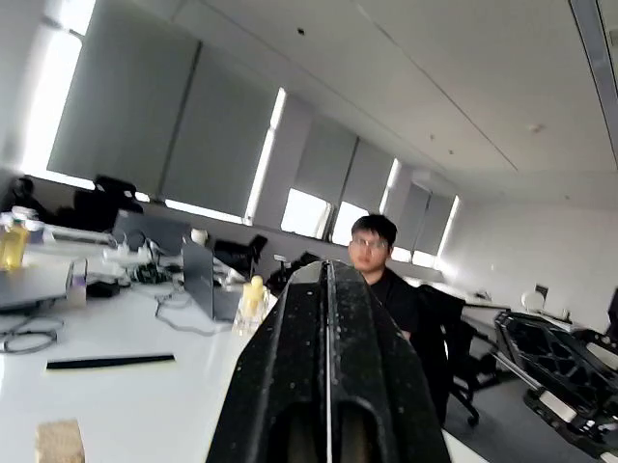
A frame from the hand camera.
Looking at this photo, would you say the spot at pixel (x=210, y=418) is nearer to the camera than the spot at pixel (x=117, y=276)? Answer in JSON.
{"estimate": true}
Estimate the camera's range to the spot at pixel (x=156, y=294). Give it in millimeters. Answer in JSON.
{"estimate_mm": 1041}
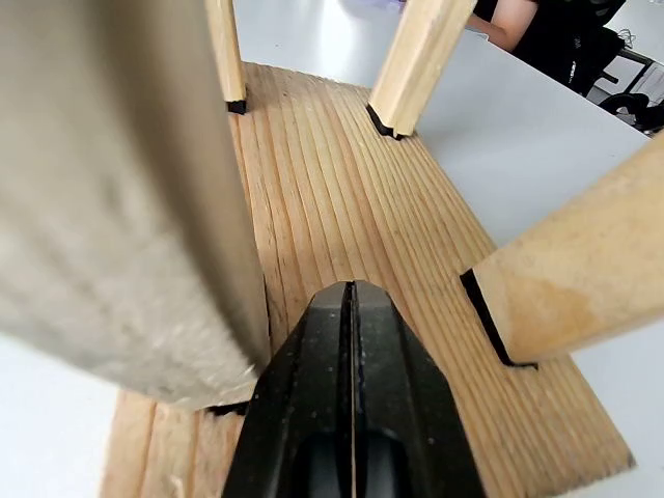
Looking at this photo, would you say the spot at pixel (x=389, y=153) is nearer to the camera than the spot at pixel (x=501, y=338)? Answer in JSON.
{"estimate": false}
Estimate the camera's range to the spot at pixel (x=195, y=439). Give it in millimeters. Answer in JSON.
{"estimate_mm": 74}
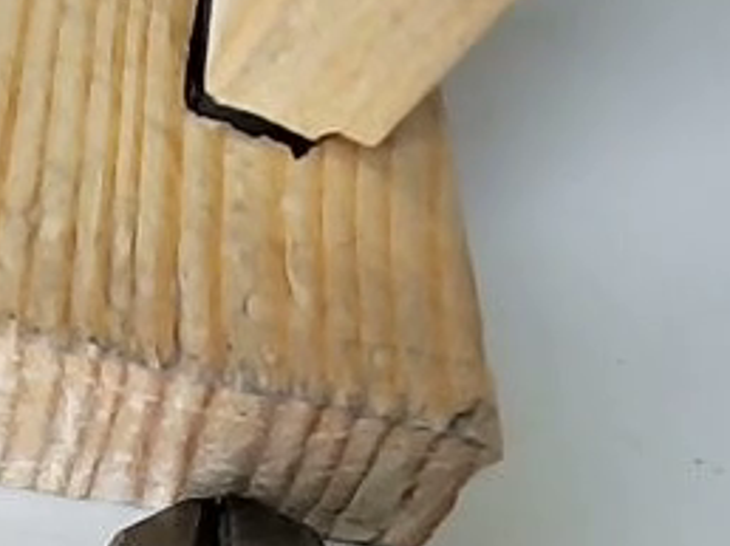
Looking at this photo, would you say the spot at pixel (x=111, y=326) is nearer to the camera than the spot at pixel (x=439, y=530)? Answer in JSON.
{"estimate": true}
Estimate the camera's range to the spot at pixel (x=626, y=496). Give it in millimeters. Answer in JSON.
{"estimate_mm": 116}
